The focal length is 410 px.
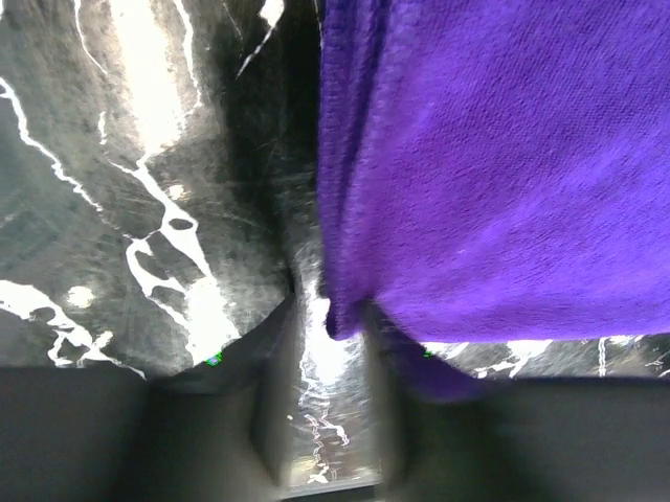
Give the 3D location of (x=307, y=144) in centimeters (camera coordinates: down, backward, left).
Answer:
(-3.1, -11.6, 0.8)

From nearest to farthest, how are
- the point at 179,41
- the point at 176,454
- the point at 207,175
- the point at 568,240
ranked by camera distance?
the point at 176,454 → the point at 179,41 → the point at 207,175 → the point at 568,240

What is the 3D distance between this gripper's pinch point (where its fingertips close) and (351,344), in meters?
0.03

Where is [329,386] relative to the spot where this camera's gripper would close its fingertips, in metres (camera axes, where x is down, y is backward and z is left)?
(0.042, -0.042, 0.002)

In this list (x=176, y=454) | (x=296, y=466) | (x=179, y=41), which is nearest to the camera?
(x=176, y=454)

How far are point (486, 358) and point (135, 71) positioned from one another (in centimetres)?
18.3

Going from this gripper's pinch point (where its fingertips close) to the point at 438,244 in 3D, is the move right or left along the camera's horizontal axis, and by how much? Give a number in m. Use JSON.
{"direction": "right", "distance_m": 0.036}

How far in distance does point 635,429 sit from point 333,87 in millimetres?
94

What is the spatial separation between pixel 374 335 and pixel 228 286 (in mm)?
62

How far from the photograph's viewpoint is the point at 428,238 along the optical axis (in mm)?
134

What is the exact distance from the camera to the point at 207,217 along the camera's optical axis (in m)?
0.13

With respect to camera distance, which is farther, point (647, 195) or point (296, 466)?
point (296, 466)

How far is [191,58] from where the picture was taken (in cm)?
9.8

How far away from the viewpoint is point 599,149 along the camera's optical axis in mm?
119

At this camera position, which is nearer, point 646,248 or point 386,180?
point 386,180

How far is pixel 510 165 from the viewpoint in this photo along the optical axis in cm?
12.1

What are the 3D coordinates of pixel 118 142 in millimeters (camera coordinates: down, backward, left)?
(-30, -108, 58)

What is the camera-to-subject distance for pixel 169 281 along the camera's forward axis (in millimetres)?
139

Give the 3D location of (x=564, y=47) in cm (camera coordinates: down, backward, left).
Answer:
(-5.1, -10.0, -5.6)

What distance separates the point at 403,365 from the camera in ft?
0.27

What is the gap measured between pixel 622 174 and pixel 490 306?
2.47 inches

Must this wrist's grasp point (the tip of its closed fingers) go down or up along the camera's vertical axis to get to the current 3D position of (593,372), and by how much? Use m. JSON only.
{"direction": "down", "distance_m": 0.046}

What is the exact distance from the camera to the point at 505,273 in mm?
146

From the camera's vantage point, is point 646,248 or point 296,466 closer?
point 646,248

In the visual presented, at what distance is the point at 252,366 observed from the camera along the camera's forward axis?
3.22 inches

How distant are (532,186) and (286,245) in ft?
0.26

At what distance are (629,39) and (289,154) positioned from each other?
9.2 cm
